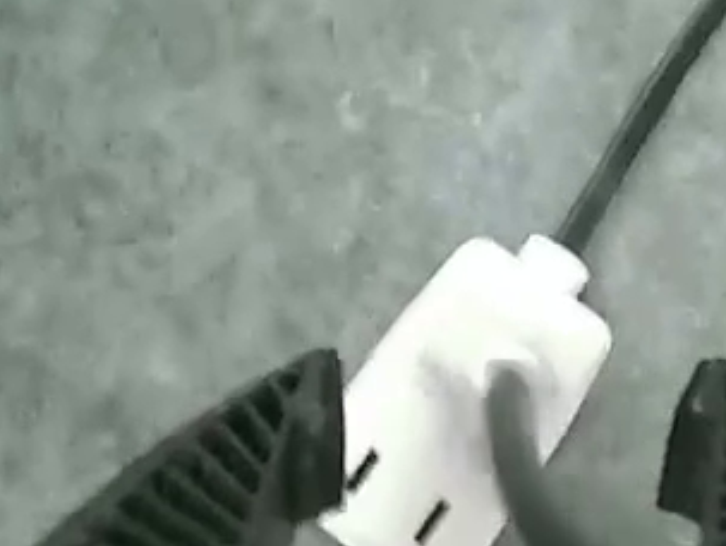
distance from camera to the spot at pixel column 578, row 245: 0.184 m
the spot at pixel column 293, row 13 z-depth: 0.190 m
sensor-to-spot at pixel column 367, row 384 distance: 0.159 m
estimated depth of the spot at pixel column 708, row 113: 0.191 m
d(the spot at pixel column 293, row 13, the spot at pixel column 408, row 89): 0.025 m
